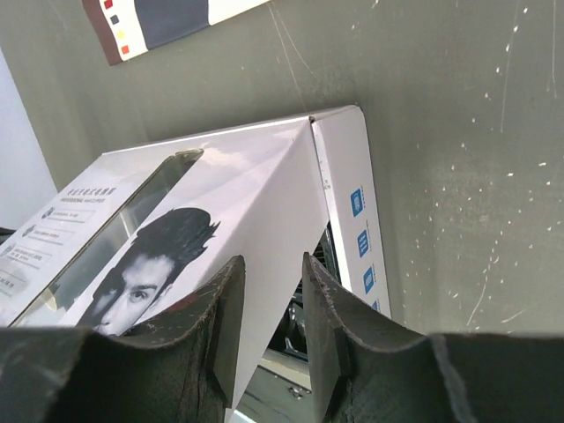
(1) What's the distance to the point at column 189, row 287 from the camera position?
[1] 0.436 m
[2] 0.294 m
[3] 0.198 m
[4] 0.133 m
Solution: 4
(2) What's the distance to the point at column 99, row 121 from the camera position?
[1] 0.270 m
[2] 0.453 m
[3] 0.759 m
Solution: 2
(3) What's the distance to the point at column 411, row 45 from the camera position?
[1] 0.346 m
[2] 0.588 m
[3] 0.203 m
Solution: 3
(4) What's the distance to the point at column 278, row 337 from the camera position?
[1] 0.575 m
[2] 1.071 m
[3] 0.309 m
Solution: 3
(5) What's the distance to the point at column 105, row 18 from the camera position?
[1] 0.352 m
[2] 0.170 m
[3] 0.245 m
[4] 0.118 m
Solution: 1
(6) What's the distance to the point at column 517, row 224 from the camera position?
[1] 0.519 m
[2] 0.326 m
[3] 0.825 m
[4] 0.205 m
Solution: 4
